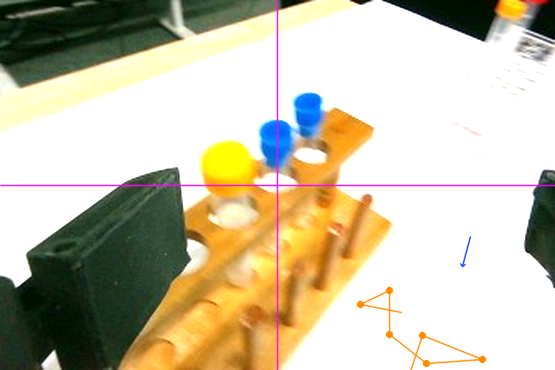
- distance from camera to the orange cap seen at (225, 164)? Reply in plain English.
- The camera is 5.4 inches from the orange cap seen at (225, 164).
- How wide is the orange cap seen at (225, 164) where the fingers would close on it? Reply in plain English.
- Best guess: 0.8 inches.
